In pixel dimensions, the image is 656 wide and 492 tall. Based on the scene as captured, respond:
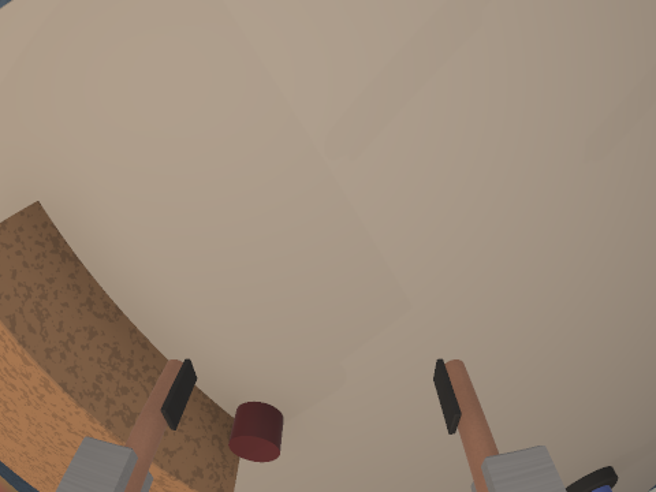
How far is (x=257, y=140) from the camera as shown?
0.122 m

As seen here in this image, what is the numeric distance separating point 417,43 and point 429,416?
0.195m

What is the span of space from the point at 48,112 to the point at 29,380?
0.115 m

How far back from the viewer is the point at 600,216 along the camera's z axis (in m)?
0.131

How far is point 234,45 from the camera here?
0.107 metres

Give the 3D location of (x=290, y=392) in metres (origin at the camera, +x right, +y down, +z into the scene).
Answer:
(-0.021, 0.079, 0.178)

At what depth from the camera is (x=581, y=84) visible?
4.16 inches

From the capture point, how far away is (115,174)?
0.416 ft

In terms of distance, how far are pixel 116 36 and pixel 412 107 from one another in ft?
0.387

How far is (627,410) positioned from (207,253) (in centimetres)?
35.8

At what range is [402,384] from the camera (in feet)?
0.574

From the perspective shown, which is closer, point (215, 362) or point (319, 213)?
point (319, 213)

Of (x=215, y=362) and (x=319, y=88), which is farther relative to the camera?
(x=215, y=362)

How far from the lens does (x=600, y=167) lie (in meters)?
0.121

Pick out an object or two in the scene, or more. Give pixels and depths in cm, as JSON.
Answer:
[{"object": "box", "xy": [58, 364], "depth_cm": 10.8}, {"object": "cap", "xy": [257, 432], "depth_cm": 16.3}]

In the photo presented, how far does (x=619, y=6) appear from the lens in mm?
87

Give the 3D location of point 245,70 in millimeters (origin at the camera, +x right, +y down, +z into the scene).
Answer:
(-30, -61, 111)

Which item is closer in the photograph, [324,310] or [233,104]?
[233,104]
